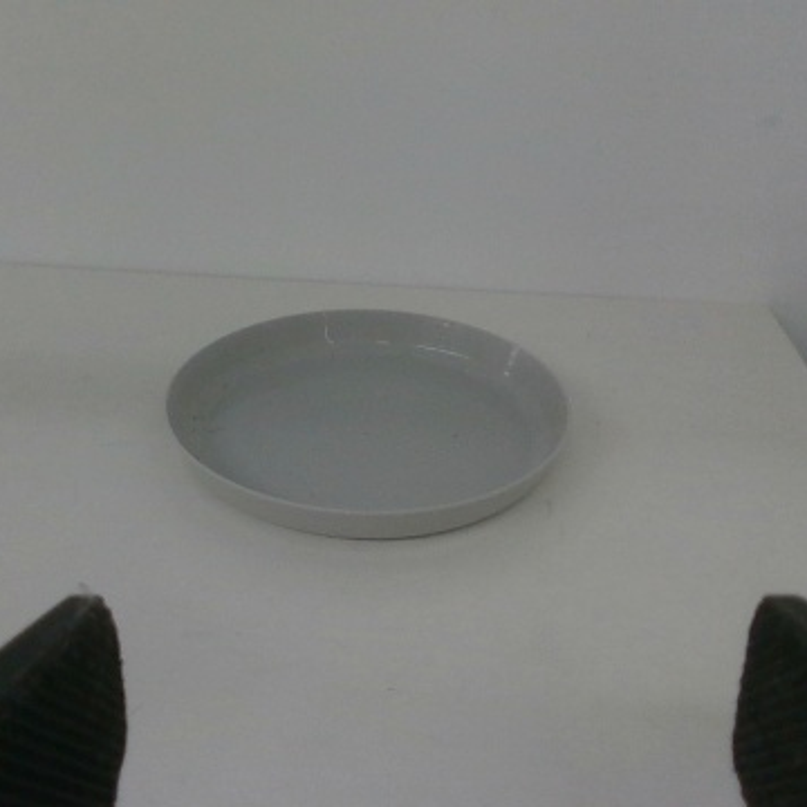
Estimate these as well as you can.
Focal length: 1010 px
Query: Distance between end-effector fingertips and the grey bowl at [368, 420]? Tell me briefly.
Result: About 36.2 cm.
